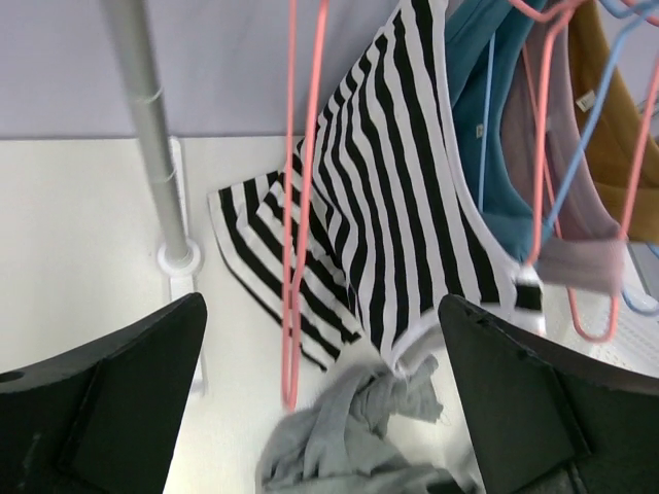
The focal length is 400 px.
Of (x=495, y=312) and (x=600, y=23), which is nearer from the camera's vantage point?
(x=495, y=312)

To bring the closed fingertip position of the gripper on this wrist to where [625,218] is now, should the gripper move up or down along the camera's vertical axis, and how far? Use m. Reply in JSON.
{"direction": "up", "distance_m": 0.042}

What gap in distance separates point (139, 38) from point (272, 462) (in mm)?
459

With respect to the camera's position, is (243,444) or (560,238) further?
(243,444)

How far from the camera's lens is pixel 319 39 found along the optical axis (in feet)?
1.50

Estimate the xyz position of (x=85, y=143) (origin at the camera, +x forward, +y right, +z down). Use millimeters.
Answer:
(581, -358, -157)

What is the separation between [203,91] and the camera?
53.3cm

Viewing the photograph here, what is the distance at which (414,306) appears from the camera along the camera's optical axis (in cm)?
38.3

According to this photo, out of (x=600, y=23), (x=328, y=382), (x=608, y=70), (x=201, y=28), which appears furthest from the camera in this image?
(x=328, y=382)

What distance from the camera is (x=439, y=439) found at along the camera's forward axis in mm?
559

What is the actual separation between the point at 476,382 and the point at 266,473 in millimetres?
447

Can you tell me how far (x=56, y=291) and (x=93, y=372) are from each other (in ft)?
1.75

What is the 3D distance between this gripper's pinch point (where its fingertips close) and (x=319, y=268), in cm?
41.9

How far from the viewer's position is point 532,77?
362mm

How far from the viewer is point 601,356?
0.66 meters

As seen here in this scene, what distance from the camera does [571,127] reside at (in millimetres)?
327

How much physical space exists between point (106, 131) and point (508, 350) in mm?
637

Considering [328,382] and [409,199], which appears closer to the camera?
[409,199]

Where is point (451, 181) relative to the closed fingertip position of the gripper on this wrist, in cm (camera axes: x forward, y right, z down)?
(16.9, 9.8, -7.4)

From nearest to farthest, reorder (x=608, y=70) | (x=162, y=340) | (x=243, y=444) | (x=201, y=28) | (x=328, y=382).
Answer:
(x=162, y=340), (x=608, y=70), (x=201, y=28), (x=243, y=444), (x=328, y=382)

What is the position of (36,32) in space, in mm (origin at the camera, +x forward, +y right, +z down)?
(413, -306, -227)

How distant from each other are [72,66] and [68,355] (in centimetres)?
50.5

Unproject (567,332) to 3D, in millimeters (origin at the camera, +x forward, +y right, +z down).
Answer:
(662, 394, 137)

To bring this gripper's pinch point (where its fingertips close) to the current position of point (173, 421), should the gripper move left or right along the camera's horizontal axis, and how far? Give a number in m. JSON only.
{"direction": "left", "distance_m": 0.044}

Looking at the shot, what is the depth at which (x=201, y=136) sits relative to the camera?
0.63m

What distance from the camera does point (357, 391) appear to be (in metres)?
0.53

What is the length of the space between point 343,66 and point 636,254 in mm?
676
